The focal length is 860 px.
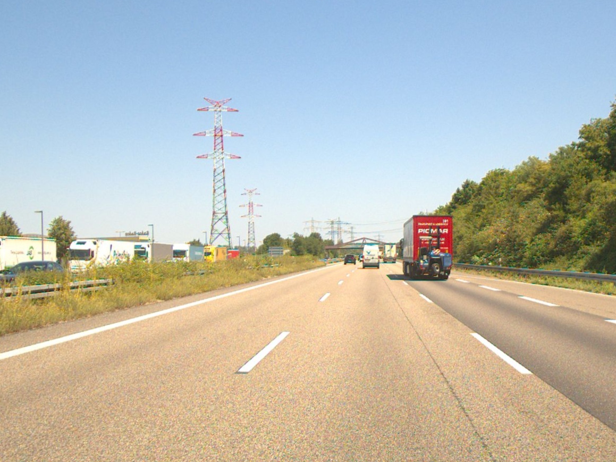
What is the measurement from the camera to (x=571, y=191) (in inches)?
2406

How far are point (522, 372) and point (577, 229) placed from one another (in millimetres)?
46399

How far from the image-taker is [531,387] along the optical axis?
9.84m

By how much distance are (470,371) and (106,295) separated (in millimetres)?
15650

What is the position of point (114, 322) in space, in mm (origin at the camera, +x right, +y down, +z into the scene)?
(-4352, 1971, 19835)

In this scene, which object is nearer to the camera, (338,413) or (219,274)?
(338,413)

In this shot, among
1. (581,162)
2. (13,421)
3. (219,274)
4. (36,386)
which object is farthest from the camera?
(581,162)

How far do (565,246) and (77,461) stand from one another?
54881mm

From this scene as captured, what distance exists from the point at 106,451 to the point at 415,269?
158 ft

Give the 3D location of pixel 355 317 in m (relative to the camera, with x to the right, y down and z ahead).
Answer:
(1.16, 2.02, 21.01)

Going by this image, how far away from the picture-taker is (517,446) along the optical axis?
6.75 meters

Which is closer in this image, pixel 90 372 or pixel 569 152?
pixel 90 372

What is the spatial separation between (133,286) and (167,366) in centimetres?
1662

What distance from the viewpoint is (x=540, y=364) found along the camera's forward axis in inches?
462

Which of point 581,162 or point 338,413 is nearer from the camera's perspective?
point 338,413

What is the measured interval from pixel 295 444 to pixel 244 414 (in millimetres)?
1284

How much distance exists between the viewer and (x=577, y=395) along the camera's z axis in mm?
9214

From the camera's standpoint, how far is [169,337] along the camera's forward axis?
16.2 metres

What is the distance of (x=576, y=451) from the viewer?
21.5 ft

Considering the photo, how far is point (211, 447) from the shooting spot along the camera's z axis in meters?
6.91

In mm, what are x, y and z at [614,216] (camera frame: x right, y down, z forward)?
(17269, -797, 47040)

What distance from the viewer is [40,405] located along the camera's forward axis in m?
8.93

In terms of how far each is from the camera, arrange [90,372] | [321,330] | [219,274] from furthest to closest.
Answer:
[219,274], [321,330], [90,372]
